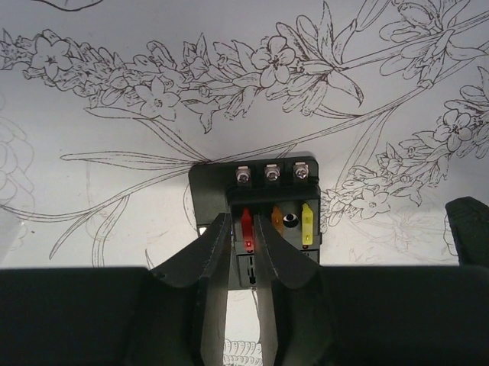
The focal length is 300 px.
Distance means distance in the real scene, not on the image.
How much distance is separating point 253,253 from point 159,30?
0.122 meters

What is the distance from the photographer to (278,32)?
0.139 m

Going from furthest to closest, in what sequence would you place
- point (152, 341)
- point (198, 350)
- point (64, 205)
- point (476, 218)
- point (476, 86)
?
point (64, 205) → point (476, 86) → point (476, 218) → point (198, 350) → point (152, 341)

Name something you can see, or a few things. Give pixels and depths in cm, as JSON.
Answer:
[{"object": "yellow fuse", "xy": [305, 224], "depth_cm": 15.3}, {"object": "flowered table", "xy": [115, 92], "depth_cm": 15.1}, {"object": "red fuse", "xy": [246, 223], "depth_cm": 15.3}]

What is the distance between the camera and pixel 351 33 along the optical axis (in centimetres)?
13.9

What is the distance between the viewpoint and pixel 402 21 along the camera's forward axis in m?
0.137

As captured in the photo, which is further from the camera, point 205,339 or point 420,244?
point 420,244

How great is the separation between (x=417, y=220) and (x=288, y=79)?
114 millimetres

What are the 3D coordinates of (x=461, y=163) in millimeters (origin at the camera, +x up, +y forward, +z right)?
(11, 164, 120)

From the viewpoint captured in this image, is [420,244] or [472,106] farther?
[420,244]

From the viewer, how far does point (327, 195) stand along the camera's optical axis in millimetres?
172

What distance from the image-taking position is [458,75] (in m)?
0.146

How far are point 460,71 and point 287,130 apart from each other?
0.291 feet

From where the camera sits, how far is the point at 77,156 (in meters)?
0.165

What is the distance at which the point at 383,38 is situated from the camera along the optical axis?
140 mm

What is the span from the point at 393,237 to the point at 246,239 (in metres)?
0.094

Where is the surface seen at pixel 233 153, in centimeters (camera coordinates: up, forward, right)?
(1.7, 16.3, -0.6)

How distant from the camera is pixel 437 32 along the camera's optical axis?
0.139 meters
